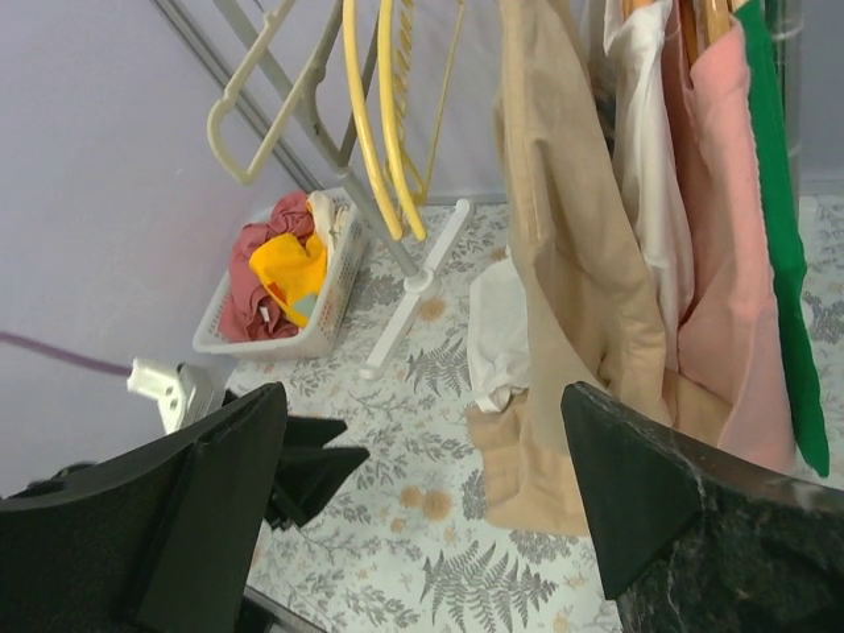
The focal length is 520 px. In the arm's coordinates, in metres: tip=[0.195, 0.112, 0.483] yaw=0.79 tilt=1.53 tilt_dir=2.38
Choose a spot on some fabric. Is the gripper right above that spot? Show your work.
Fabric: at (786, 256)
Spot straight below the gripper: (635, 614)
Gap right in the image: about 0.154 m
Gap up in the image: about 0.132 m
Image right, in the arm's axes = (cos(yaw), sin(yaw)) = (cos(0.79), sin(0.79)) = (0.704, 0.710)
Image up, in the arm's axes = (-sin(yaw), cos(yaw)) = (-0.710, 0.704)
Move = gap right * image right + gap up * image up = 0.154 * (0.704, 0.710) + 0.132 * (-0.710, 0.704) = (0.015, 0.202) m
New position = tip + move = (0.195, 0.112) + (0.015, 0.202) = (0.210, 0.314) m
Distance to move = sqrt(0.015^2 + 0.202^2) = 0.203 m
Lined up (within 0.02 m)? 0.203 >= 0.02, so no
